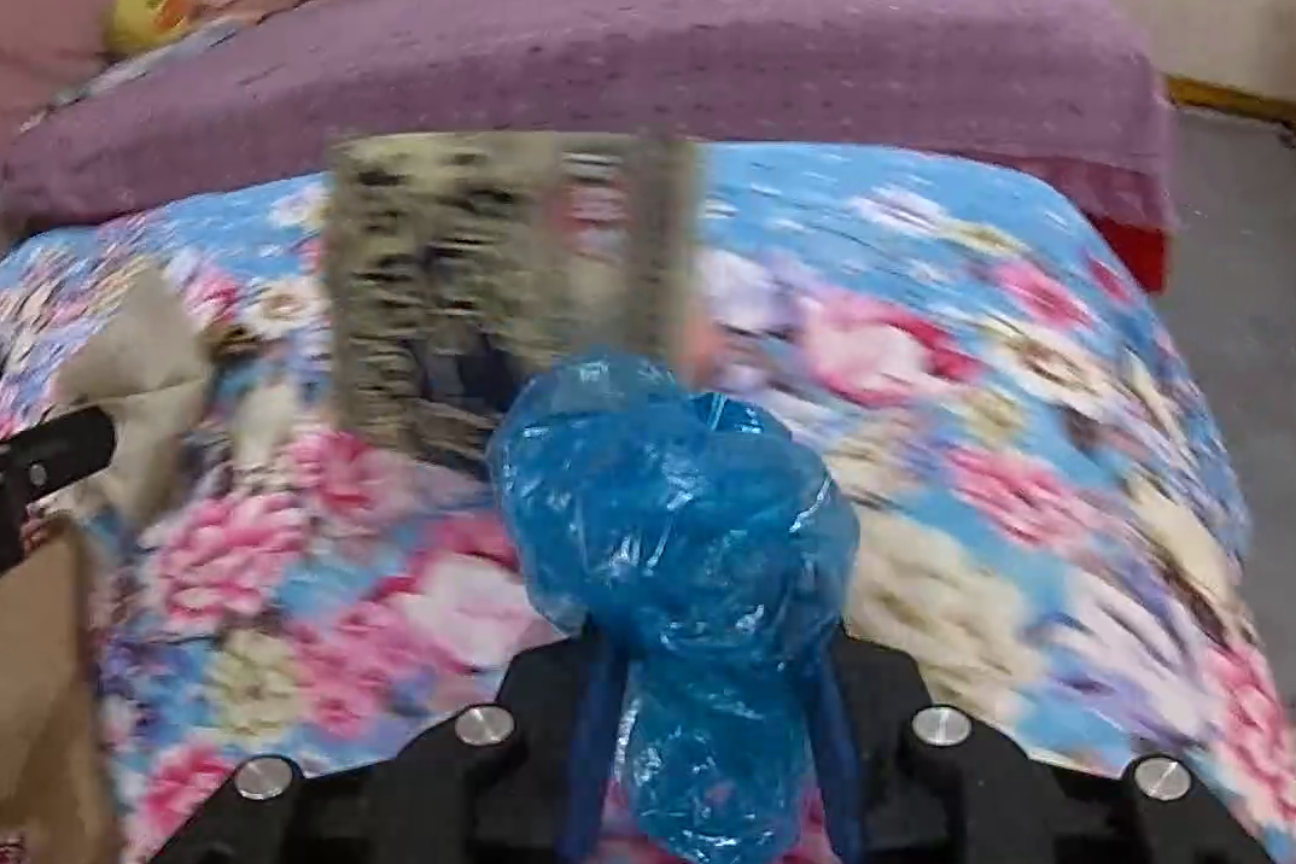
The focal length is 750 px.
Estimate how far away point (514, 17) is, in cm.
85.3
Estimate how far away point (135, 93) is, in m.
1.026
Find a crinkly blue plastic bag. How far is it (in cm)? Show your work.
Pixel: (661, 513)
Opposite edges: (614, 639), (857, 523)
Apparent size = √((857 − 614)² + (639 − 523)²) = 269 px
True size ≈ 3.9 cm
Distance from the camera = focal length × true size / apparent size = 750 × 3.9 / 269 = 10.9 cm
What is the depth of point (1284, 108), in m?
1.850
